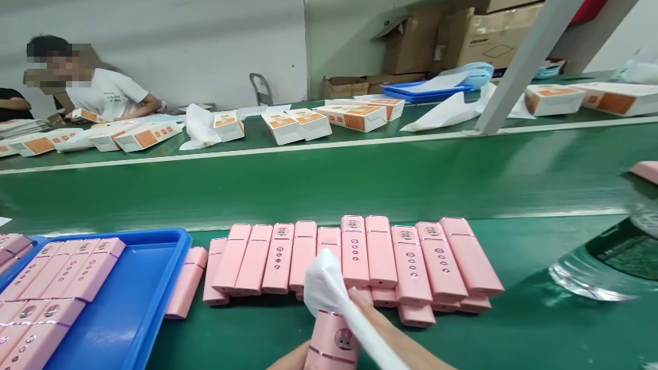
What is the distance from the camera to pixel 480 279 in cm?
27.9

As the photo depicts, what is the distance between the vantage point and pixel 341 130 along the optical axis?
2.923 feet

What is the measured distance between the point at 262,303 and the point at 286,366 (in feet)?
0.40

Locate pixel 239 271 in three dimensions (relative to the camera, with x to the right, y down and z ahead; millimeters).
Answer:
(-105, 136, 257)

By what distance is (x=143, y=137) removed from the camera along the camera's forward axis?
734 millimetres

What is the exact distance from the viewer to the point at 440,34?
98.13 inches

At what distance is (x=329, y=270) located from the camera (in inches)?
7.77

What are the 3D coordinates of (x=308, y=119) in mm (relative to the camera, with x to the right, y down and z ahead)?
(-70, -262, 772)

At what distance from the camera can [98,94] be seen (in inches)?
51.59

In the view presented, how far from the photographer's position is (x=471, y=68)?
1339 millimetres

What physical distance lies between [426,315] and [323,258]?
0.15 m

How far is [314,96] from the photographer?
318.4cm

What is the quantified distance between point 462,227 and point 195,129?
2.731 ft

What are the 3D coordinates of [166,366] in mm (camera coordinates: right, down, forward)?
(-164, 251, 191)

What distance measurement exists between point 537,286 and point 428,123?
0.61 meters

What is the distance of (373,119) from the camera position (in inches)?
32.59
